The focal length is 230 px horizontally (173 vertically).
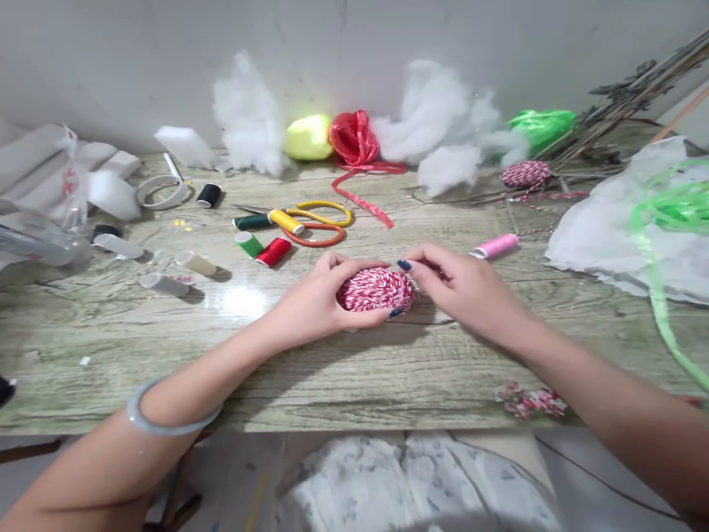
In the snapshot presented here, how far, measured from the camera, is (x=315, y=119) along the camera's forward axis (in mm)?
385

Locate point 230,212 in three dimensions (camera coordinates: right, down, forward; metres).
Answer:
(-0.200, -0.115, 0.360)

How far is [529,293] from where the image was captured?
0.29 meters

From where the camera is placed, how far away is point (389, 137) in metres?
0.38

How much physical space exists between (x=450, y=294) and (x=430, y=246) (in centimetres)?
5.5

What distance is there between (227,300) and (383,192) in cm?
31.5

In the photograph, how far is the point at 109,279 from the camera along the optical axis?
0.30 metres

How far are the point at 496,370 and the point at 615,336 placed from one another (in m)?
0.14

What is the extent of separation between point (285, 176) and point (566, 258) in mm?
434

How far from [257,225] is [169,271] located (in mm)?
147

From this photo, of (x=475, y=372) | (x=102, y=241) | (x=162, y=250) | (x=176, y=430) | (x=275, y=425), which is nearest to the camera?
(x=176, y=430)

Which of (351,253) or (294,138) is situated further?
(294,138)

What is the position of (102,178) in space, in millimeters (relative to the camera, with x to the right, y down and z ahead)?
(-383, -176, 325)

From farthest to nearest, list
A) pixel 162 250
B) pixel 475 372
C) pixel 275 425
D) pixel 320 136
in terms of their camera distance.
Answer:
pixel 320 136 > pixel 162 250 > pixel 475 372 > pixel 275 425

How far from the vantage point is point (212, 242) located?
32.6 cm

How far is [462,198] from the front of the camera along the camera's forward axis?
375 millimetres

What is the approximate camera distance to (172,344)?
0.829ft

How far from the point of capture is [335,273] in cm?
21.9

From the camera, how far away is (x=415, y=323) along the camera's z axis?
0.879 feet

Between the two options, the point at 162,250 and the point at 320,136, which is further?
the point at 320,136

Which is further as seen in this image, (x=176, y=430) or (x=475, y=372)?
(x=475, y=372)

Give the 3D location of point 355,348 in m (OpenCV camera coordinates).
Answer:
(0.000, 0.119, 0.254)

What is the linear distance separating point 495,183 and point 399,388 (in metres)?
0.42
